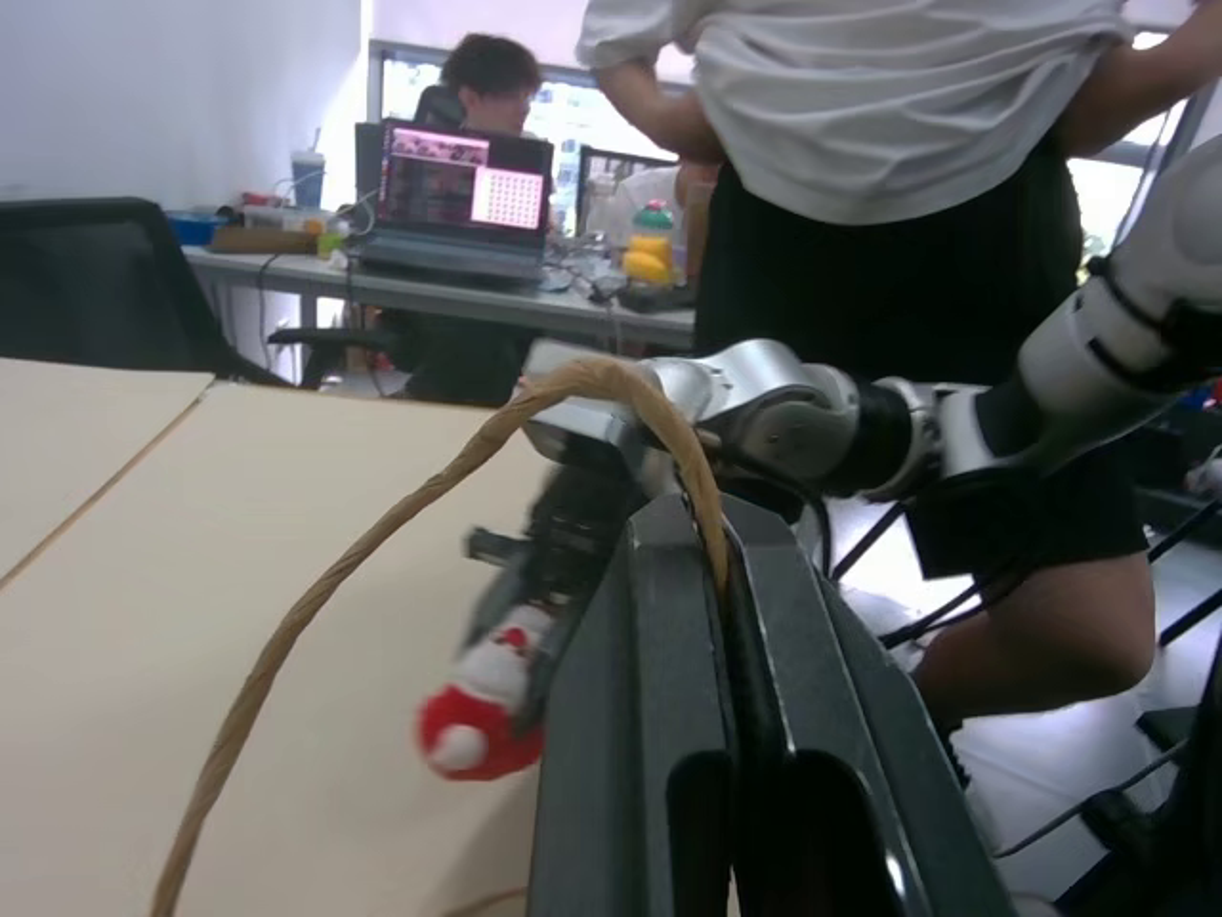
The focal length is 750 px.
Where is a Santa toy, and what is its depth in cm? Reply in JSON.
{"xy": [468, 736], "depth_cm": 23.3}
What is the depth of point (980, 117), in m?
0.68
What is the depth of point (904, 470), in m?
0.36
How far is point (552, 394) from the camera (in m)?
0.09
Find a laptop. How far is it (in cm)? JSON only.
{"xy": [464, 191], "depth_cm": 120.8}
